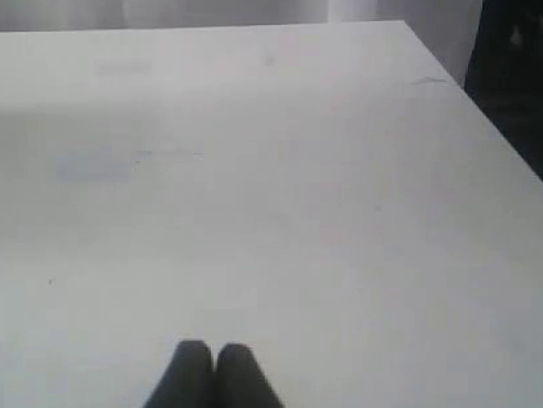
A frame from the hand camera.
lens-to-pixel [127, 46] distance ... 664 millimeters.
camera depth of pixel [52, 78] ... 594 millimeters.
camera depth of pixel [95, 392] ... 304 millimeters.
direct distance pixel [502, 149]–pixel [9, 403] ... 388 millimeters.
measured distance pixel [52, 78] to pixel [95, 392] ... 376 millimeters.
